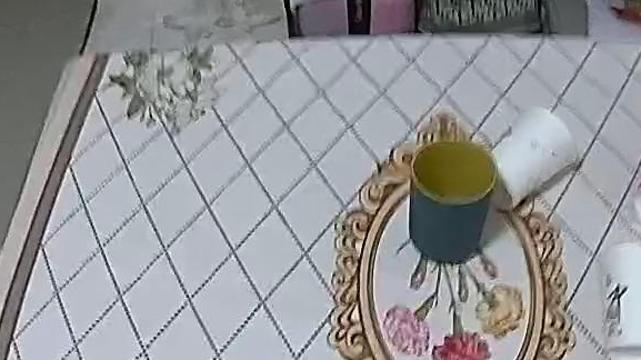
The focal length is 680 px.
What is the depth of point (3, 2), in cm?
212.1
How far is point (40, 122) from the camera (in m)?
1.760
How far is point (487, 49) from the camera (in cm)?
78.3
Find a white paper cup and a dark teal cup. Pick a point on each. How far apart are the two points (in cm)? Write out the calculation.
White paper cup: pixel (637, 270), depth ≈ 53.2 cm
Dark teal cup: pixel (452, 175), depth ≈ 57.9 cm
Difference across the image ≈ 17.2 cm
Depth difference = 57.9 - 53.2 = 4.7 cm
Total distance = √(difference across the image² + depth difference²) = √(17.2² + 4.7²) = 17.8 cm
